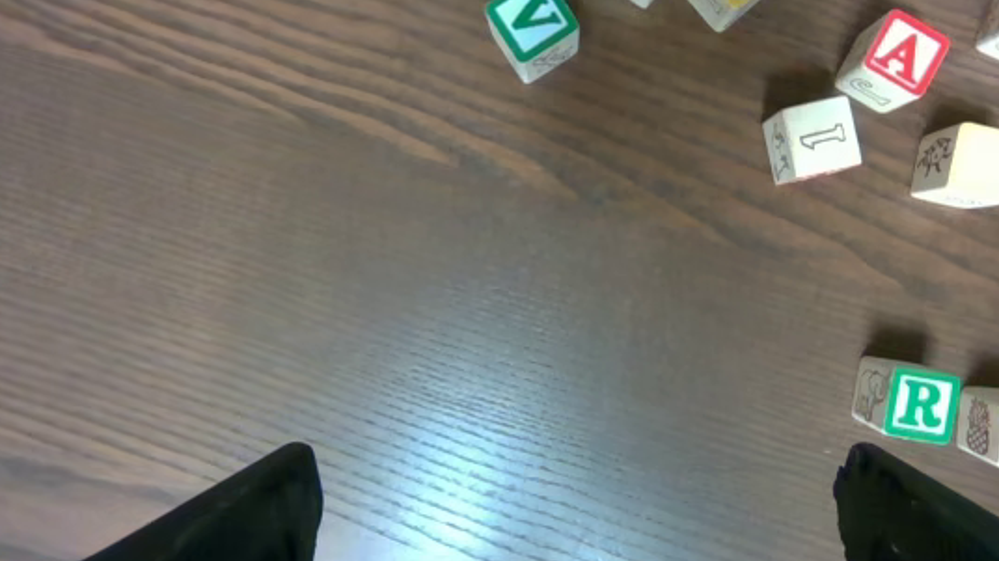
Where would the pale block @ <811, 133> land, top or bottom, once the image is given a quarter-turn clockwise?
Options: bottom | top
bottom
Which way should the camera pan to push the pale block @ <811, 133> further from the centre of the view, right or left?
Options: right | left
left
